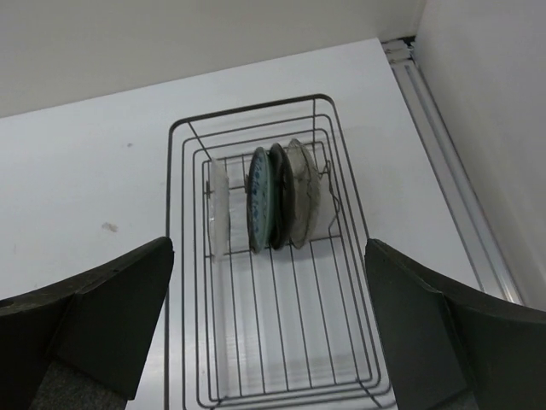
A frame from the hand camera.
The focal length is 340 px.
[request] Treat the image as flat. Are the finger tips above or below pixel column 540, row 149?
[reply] below
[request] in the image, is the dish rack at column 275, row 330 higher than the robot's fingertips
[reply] no
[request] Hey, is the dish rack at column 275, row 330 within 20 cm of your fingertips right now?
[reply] no
